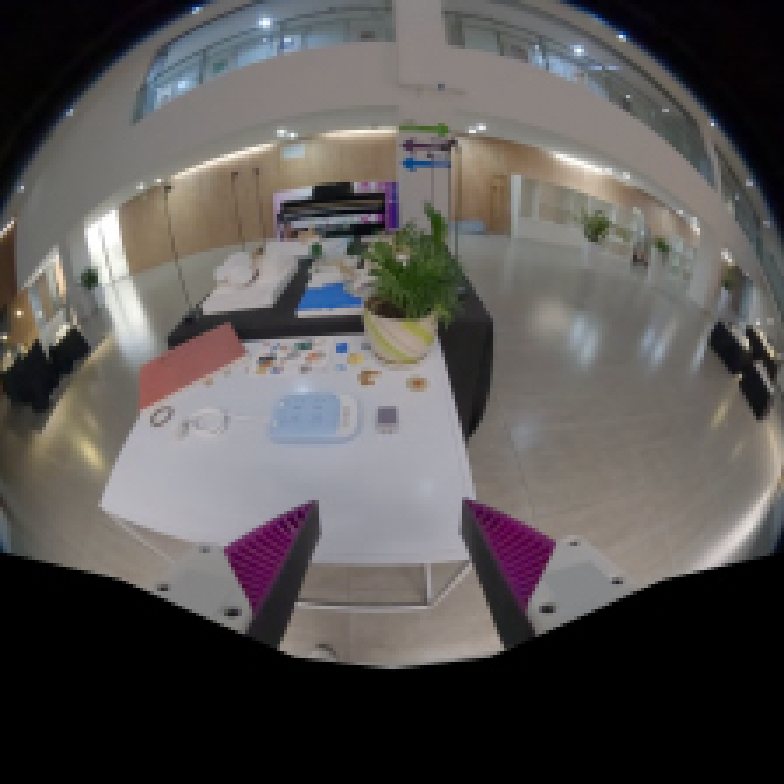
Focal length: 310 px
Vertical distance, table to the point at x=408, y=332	0.128 m
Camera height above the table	0.453 m
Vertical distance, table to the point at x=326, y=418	0.031 m
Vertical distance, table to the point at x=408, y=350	0.075 m
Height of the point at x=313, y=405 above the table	0.034 m
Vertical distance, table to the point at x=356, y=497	0.000 m
